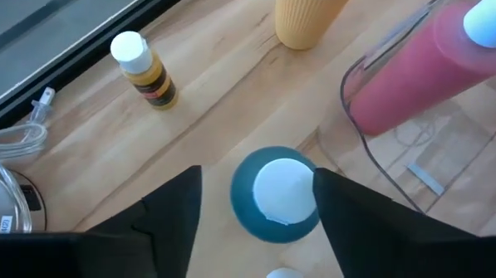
Would nudging the white cap seen at (130, 52) rightward in the camera's view give it more room from the pink bottle seen at (444, 61)? no
Turning the picture a quarter turn counterclockwise, is the white cap seen at (130, 52) then above or below the pink bottle seen at (444, 61)? below
